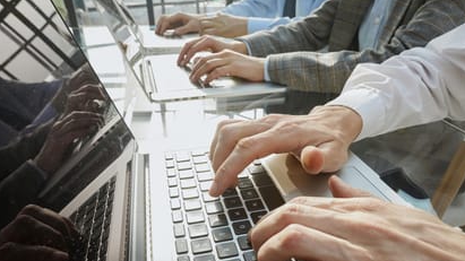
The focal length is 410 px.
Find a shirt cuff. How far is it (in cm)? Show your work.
Pixel: (364, 110)
Opposite edges: (349, 90), (382, 132)
Apparent size = sqrt((382 - 349)**2 + (132 - 90)**2) = 53 px
Real size ~ 8.0 cm
Depth = focal length * real size / apparent size = 410 * 8.0 / 53 = 61.9 cm
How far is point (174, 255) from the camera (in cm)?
40.1
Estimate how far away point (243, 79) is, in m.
0.836
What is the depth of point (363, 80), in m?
0.652
